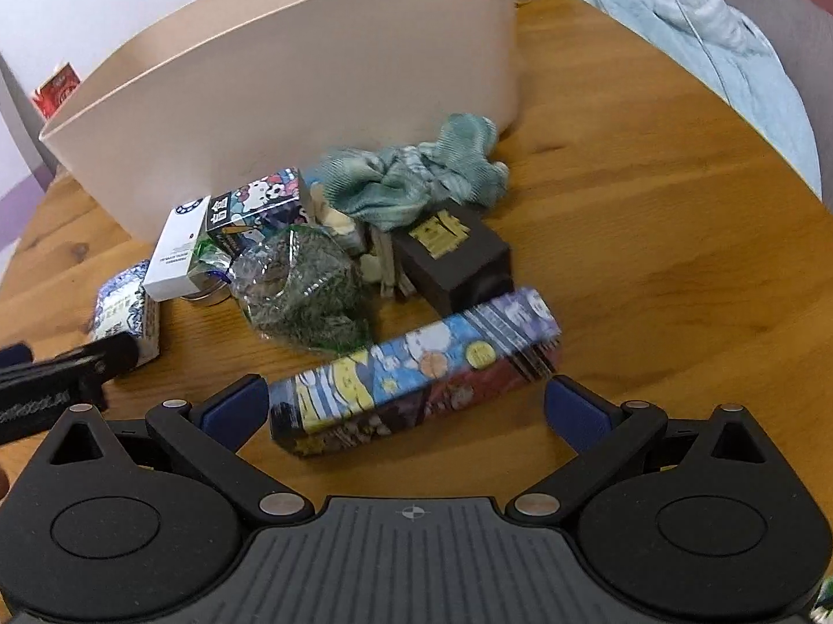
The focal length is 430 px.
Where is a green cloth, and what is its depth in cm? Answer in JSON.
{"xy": [385, 189], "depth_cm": 18.3}
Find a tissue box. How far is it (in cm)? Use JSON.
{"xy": [498, 346], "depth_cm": 14.8}
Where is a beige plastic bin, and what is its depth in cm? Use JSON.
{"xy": [356, 43], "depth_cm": 17.1}
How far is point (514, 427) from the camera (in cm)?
15.1
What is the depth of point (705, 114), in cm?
23.0
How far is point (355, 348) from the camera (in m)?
0.18
